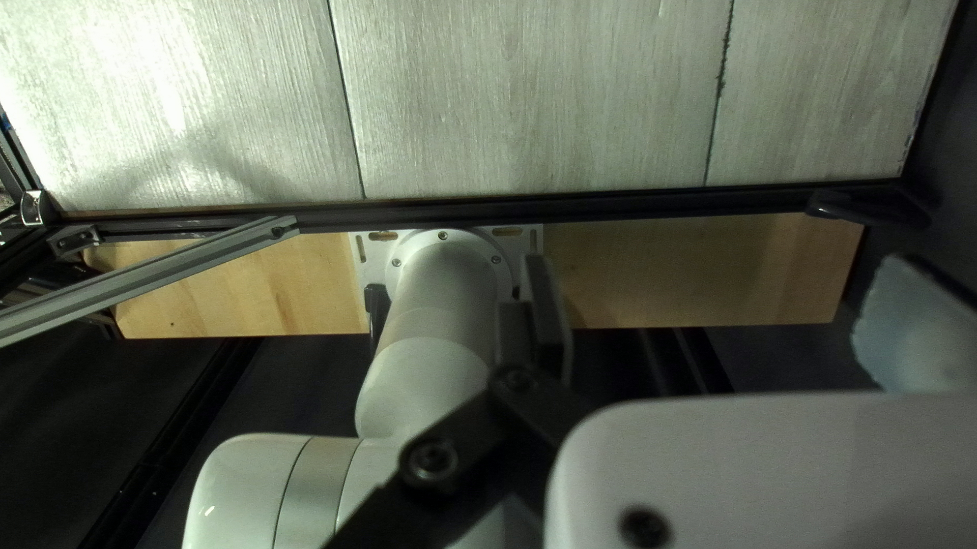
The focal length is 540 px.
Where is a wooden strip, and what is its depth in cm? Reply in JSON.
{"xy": [829, 58], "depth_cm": 41.5}
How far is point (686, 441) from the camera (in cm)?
7.6
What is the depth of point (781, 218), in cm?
48.4
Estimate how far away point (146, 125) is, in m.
0.48
